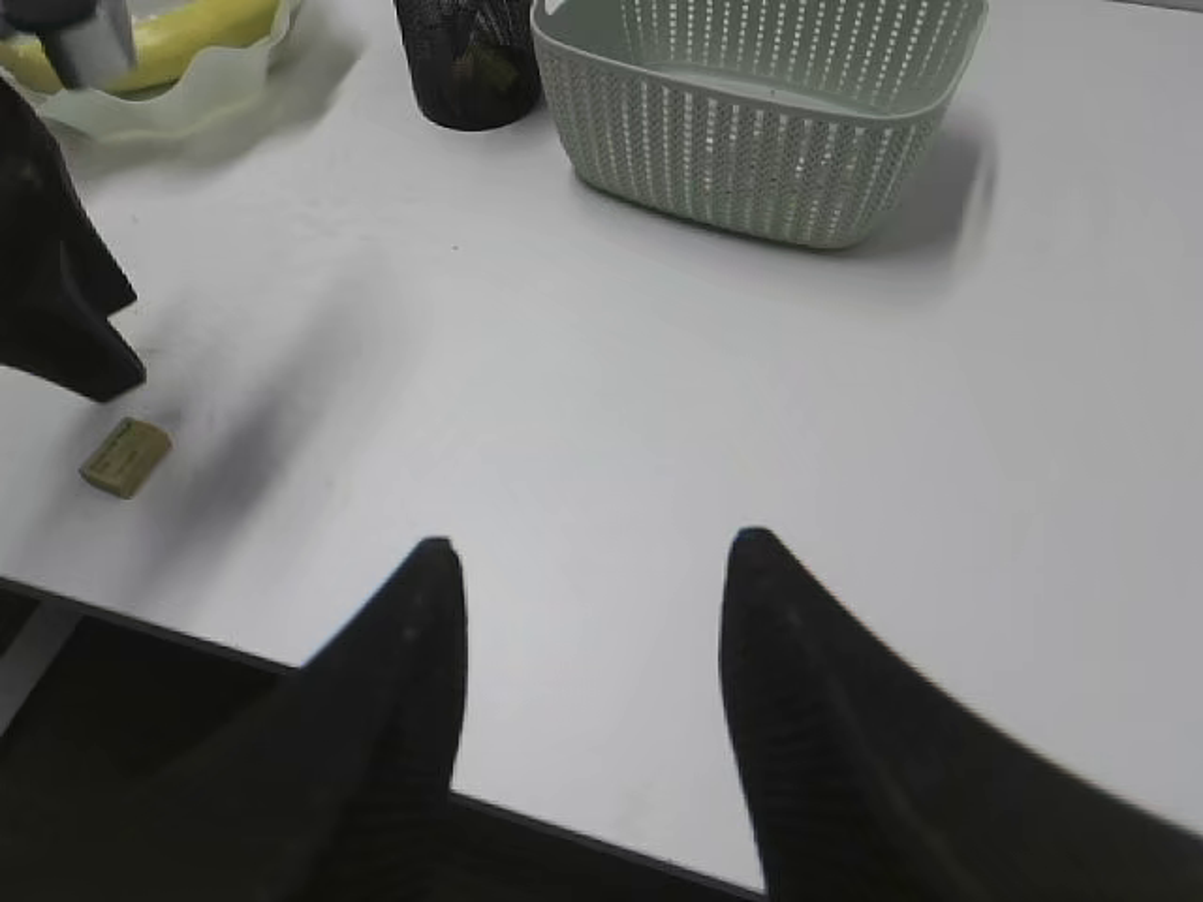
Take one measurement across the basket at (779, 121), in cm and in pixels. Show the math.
True span ≈ 17.9 cm
Edge pixels: (557, 124), (938, 124)
Apparent span = 938 - 557 = 381 px
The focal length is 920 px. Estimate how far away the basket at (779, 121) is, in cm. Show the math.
Distance = focal length × true span / apparent span = 920 × 17.9 / 381 = 43.2 cm
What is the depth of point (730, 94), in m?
0.40
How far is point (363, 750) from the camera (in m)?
0.07
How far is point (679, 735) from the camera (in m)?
0.32
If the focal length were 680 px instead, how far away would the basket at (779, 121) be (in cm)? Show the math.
Distance = focal length × true span / apparent span = 680 × 17.9 / 381 = 31.9 cm
